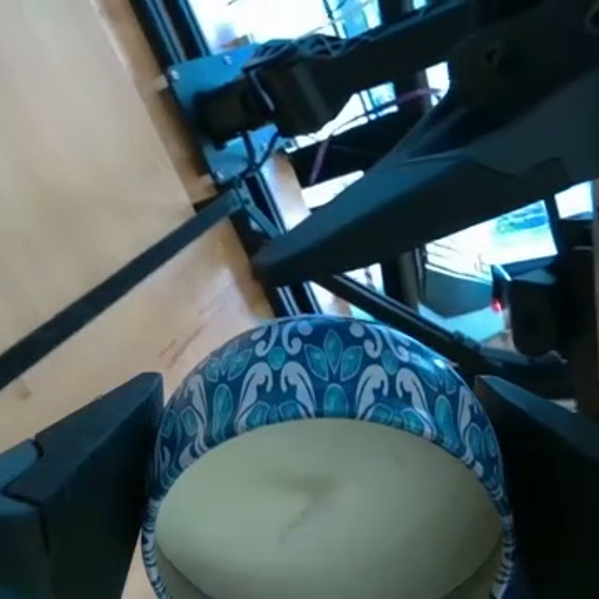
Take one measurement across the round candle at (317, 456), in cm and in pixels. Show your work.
True size ≈ 5.5 cm
Edges: (155, 456), (501, 456)
Size in pixels = 501 - 155 = 346 px
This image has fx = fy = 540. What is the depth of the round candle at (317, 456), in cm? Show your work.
Distance = focal length × true size / size in pixels = 540 × 5.5 / 346 = 8.6 cm
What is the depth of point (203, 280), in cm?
56.3
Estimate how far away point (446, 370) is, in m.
0.090
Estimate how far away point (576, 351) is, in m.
0.138
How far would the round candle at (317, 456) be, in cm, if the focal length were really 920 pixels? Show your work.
Distance = focal length × true size / size in pixels = 920 × 5.5 / 346 = 14.6 cm
